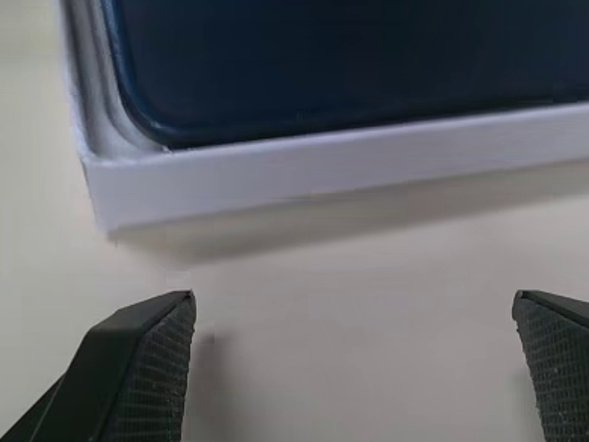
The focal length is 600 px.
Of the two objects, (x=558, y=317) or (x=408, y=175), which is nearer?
(x=558, y=317)

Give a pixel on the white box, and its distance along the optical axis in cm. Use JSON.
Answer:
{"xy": [403, 160], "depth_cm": 12.6}

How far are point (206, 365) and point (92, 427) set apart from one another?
48 mm

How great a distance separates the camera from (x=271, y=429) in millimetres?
103

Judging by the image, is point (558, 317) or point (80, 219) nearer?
point (558, 317)

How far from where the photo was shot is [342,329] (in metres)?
0.114

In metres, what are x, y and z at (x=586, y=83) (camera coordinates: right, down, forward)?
(0.063, -0.030, 0.129)

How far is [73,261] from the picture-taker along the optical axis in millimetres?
115

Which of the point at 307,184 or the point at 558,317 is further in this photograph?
the point at 307,184

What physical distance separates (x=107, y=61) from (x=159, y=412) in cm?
6.8

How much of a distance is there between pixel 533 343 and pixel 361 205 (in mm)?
49

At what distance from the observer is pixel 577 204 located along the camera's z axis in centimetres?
13.7

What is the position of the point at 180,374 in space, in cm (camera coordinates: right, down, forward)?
(-1.7, 2.3, 8.7)

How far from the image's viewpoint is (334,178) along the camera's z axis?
0.409 ft

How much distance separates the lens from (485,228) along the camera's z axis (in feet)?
0.426

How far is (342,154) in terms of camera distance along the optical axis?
11.8 cm

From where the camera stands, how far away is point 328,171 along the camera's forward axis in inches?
4.78
